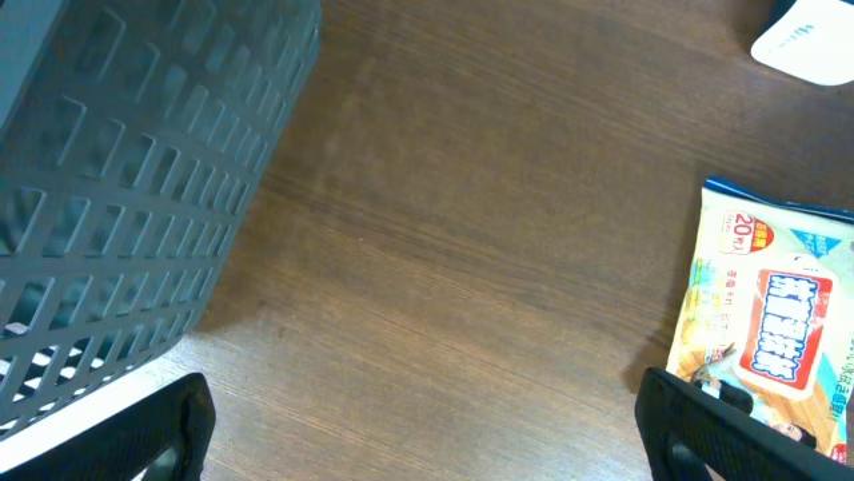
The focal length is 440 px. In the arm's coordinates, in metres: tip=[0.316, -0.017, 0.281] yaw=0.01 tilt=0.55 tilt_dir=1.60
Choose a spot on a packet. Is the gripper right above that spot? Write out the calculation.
Packet: at (763, 341)
Spot straight below the gripper: (429, 310)
Error right in the picture ≈ 0.277 m
Error up in the picture ≈ -0.022 m
Picture right, in the arm's axes = (cos(yaw), sin(yaw)) = (cos(0.01), sin(0.01)) = (1.000, 0.010)
Picture up, in the arm's axes = (-sin(yaw), cos(yaw)) = (-0.010, 1.000)
Move = error right × picture right + error up × picture up = 0.277 × (1.000, 0.010) + (-0.022) × (-0.010, 1.000) = (0.277, -0.019) m
New position = tip + move = (0.316, -0.017) + (0.277, -0.019) = (0.593, -0.036) m
Length of the move = √(0.277² + (-0.019)²) = 0.278 m
Lined up (within 0.02 m)? 0.278 ≥ 0.02, so no
